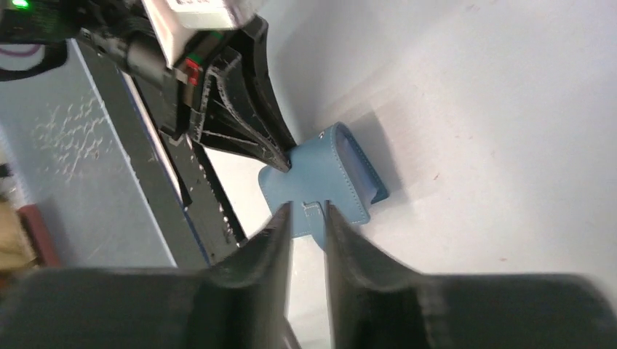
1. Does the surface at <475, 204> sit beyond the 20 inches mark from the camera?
Nope.
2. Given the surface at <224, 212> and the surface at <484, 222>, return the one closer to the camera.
The surface at <484, 222>.
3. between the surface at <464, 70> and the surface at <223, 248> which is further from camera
The surface at <223, 248>.
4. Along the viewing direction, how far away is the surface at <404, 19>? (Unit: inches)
9.2 inches.
